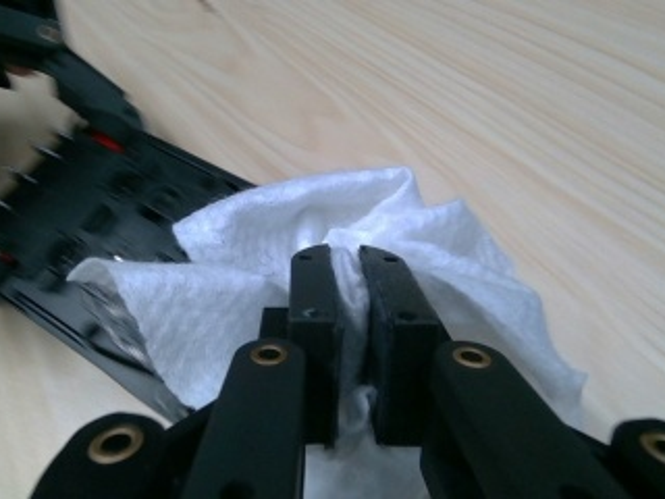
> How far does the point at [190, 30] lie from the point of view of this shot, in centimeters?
26.6 centimeters.
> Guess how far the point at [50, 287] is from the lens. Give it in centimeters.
12.7 centimeters.
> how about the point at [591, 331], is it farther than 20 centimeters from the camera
No.
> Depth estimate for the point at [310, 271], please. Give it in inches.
3.4 inches.
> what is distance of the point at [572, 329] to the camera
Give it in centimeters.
13.6 centimeters.
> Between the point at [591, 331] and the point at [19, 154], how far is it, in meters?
0.252 meters.
